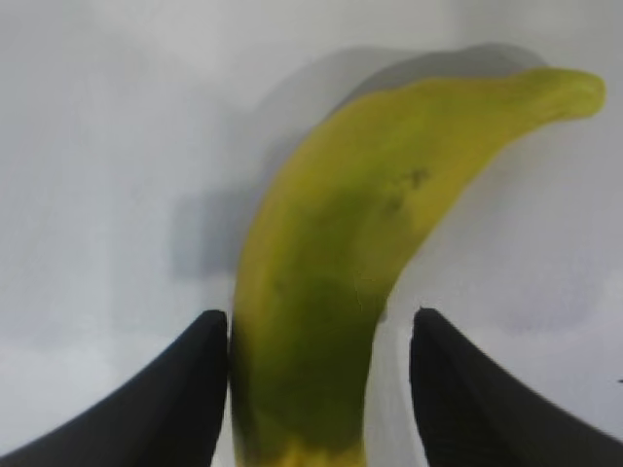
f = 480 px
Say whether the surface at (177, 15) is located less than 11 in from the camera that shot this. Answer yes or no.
Yes
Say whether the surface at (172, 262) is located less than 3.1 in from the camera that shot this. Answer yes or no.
No
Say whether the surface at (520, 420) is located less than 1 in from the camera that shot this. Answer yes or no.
No
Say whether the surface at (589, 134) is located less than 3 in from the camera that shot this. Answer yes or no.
No
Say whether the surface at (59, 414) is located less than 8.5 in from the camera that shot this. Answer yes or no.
Yes
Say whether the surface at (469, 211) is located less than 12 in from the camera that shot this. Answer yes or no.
Yes
